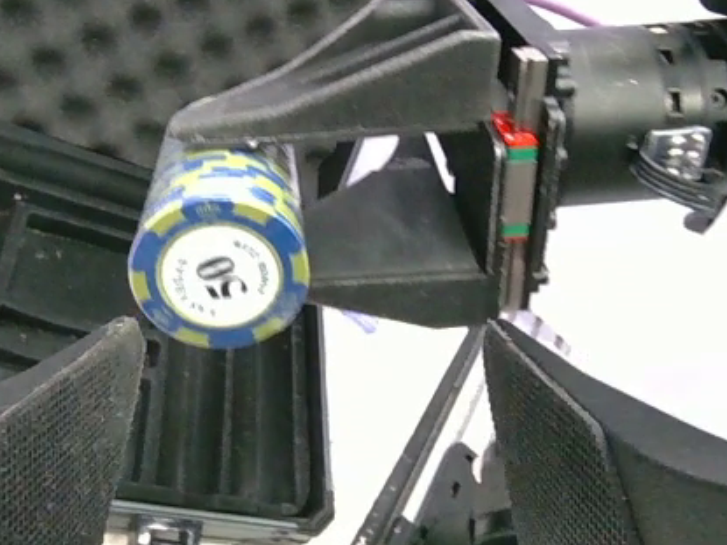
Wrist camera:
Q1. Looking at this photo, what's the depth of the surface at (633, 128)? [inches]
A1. Looks like 7.8 in.

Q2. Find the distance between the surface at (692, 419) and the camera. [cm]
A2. Maybe 70.7 cm.

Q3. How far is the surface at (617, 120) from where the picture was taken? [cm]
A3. 19.6 cm or so.

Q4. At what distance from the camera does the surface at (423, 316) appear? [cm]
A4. That's 20.0 cm.

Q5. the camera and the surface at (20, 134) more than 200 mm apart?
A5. yep

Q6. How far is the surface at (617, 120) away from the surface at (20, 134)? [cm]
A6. Estimated: 37.1 cm.

